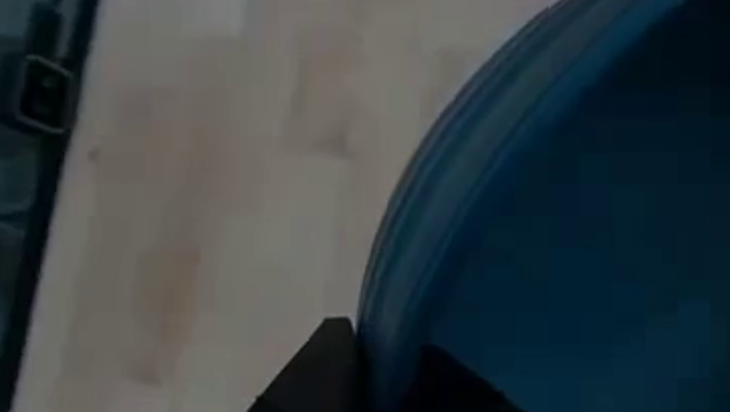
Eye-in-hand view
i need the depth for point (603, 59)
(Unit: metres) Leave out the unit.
0.079
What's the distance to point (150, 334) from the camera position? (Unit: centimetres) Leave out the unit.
39.4
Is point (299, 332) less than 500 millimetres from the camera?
Yes
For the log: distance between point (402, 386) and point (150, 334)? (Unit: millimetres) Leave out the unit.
349
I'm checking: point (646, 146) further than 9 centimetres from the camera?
Yes
